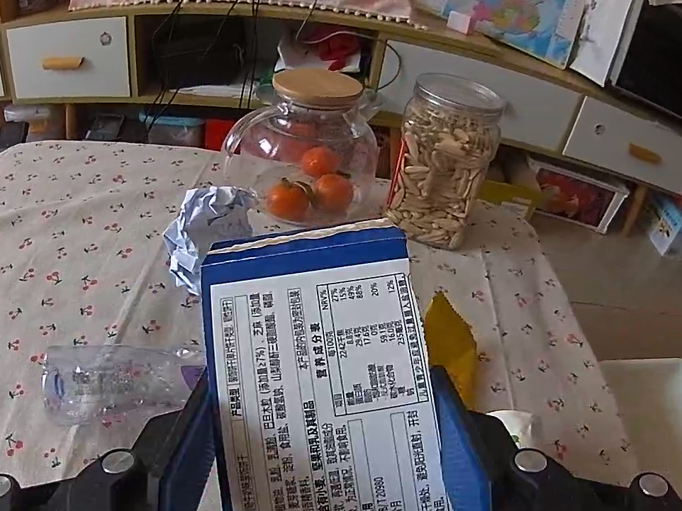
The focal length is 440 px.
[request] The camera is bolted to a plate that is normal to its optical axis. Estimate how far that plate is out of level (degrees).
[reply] 49
